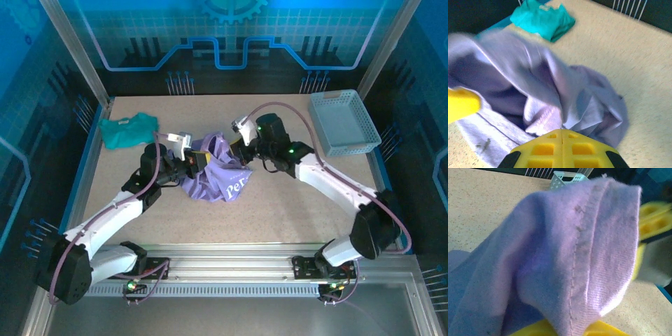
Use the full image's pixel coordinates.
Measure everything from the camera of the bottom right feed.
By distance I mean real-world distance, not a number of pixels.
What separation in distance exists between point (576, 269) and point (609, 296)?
0.049 feet

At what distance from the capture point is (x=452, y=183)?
0.443 m

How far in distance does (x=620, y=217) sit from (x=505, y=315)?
6.7 centimetres

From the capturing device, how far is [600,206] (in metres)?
0.069

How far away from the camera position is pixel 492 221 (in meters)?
0.435

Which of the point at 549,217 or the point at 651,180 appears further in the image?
the point at 651,180

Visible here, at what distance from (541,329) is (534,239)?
3.6 cm

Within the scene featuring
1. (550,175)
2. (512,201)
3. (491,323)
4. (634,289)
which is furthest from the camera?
(550,175)

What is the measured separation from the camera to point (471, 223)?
39.7cm

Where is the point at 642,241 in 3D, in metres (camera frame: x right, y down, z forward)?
(0.057, -0.007, 0.124)

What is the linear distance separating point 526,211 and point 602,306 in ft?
0.158

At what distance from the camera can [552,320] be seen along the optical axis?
6.2 centimetres

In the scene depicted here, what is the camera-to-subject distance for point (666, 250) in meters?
0.123

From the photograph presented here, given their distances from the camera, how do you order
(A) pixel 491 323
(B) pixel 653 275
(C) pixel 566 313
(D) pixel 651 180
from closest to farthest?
(C) pixel 566 313, (A) pixel 491 323, (B) pixel 653 275, (D) pixel 651 180

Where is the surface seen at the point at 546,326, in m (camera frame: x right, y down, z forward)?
(-0.006, 0.031, 0.074)

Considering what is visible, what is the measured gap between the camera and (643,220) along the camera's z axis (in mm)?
138

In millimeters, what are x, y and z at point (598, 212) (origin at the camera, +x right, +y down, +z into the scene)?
(14, -15, 68)

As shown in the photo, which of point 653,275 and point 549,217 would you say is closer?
point 549,217

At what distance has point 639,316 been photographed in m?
0.490

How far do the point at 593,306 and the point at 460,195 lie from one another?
467 millimetres

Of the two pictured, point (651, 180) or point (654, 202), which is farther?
point (651, 180)

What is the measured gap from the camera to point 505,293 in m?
0.083

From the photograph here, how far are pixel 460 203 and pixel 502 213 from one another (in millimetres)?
95
